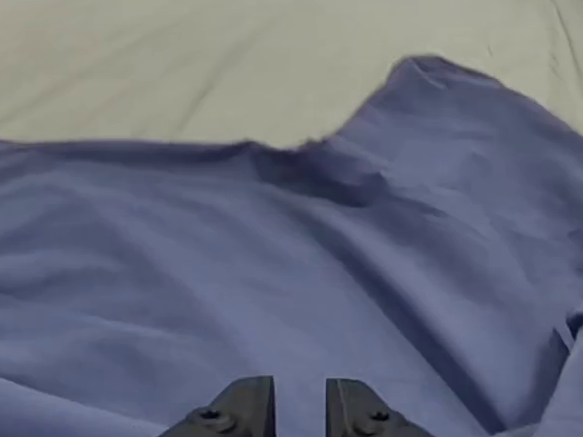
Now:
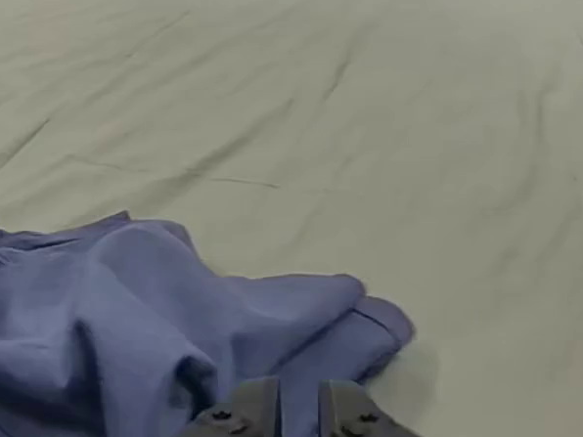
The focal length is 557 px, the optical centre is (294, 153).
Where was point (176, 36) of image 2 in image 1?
[39, 63]
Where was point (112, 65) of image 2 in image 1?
out of view
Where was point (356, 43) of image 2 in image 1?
[228, 61]
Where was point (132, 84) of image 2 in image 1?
out of view
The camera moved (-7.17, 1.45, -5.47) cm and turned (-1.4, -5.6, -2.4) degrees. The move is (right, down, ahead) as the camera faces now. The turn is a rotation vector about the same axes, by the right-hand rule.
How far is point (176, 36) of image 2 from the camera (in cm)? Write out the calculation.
Same point in image 1: (39, 63)
Lens distortion: too large to triangulate
Depth by eye ≈ 59.2 cm
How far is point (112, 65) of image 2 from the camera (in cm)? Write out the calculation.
Same point in image 1: out of view, so can't triangulate
Depth by eye ≈ 53.4 cm
